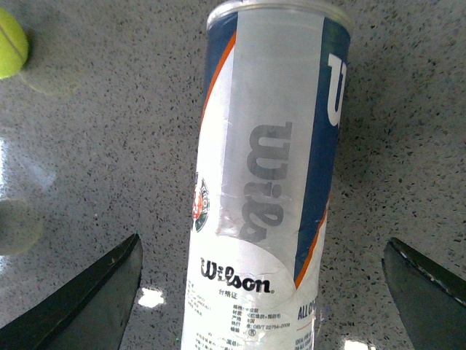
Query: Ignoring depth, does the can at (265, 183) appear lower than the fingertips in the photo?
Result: No.
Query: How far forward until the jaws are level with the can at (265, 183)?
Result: 2.7 centimeters.
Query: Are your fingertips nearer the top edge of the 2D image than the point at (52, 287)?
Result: Yes.
